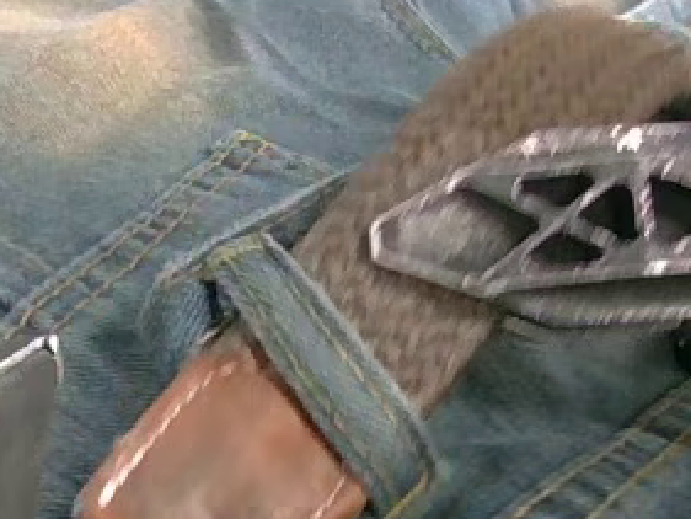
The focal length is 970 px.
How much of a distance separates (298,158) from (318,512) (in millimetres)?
115

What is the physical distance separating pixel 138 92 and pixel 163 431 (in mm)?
120

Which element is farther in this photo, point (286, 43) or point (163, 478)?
point (286, 43)

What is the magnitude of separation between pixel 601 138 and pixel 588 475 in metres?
0.051

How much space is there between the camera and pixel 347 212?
14.7cm

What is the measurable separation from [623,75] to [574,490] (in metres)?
0.064

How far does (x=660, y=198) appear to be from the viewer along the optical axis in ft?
0.469

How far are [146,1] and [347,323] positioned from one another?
0.158 metres

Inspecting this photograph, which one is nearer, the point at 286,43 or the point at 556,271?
the point at 556,271

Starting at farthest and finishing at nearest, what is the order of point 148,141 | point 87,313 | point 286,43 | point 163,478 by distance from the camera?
point 286,43 → point 148,141 → point 87,313 → point 163,478

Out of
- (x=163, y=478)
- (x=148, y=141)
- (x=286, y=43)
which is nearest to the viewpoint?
(x=163, y=478)

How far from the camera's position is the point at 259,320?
13.6 cm

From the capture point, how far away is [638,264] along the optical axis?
13.8 centimetres

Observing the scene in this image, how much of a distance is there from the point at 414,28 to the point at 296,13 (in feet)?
0.146

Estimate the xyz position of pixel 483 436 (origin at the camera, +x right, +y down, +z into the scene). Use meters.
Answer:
(0.022, 0.029, 0.158)

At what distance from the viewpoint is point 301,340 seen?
0.135 m

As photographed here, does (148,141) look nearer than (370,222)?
No

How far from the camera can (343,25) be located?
296 mm

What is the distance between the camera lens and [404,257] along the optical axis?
140 millimetres

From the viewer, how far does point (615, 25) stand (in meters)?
0.159

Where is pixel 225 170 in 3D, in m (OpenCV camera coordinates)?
(-0.027, -0.019, 0.215)

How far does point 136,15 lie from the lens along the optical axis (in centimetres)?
25.6

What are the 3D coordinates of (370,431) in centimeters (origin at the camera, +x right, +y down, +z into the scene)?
(0.3, 2.3, 13.0)
